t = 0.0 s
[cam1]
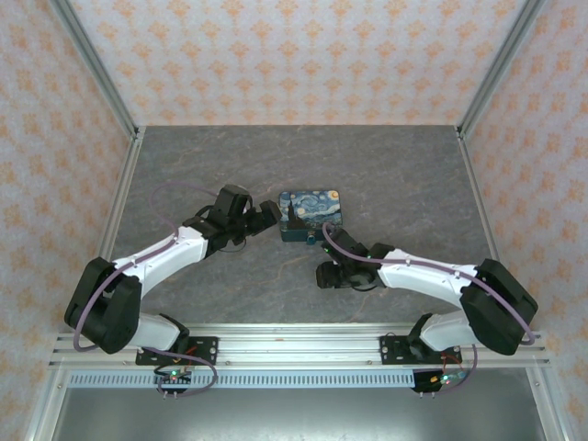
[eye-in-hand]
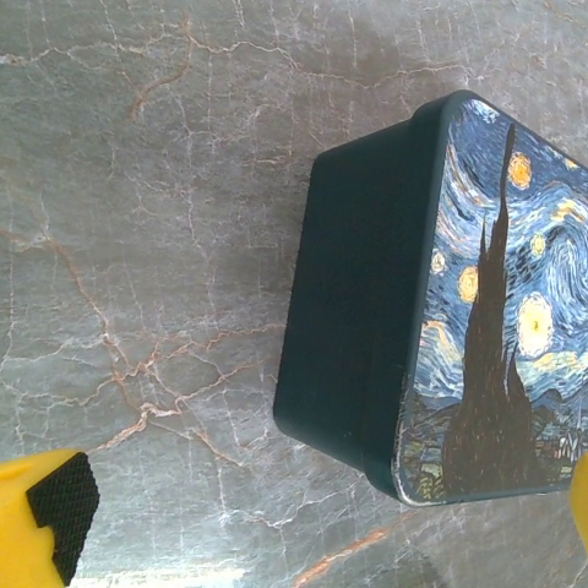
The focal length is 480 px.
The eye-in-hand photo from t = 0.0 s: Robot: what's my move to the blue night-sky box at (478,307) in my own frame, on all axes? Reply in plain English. 4.7cm to the right, 0.2cm up and 6.8cm forward in the gripper frame.
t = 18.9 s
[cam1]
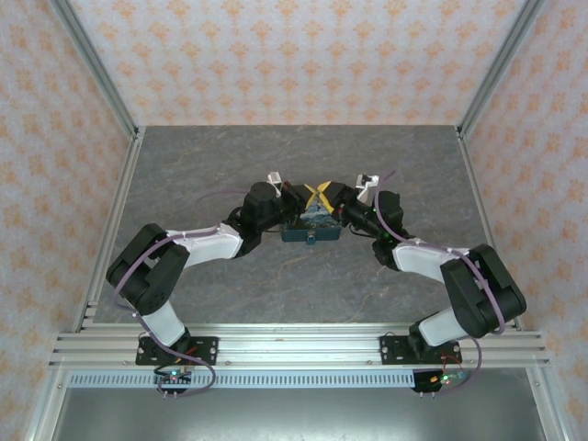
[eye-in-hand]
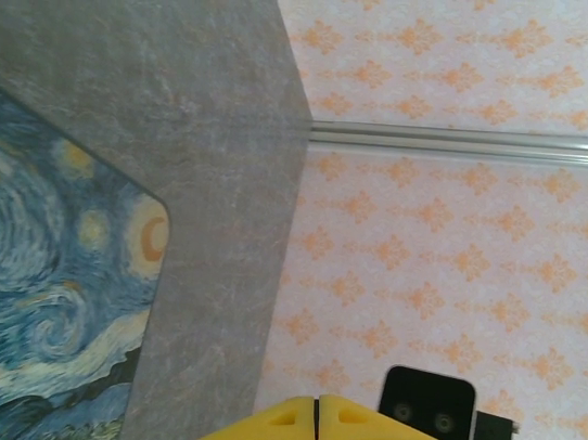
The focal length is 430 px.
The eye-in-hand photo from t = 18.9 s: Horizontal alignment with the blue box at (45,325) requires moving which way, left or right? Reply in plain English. Left, no doubt.
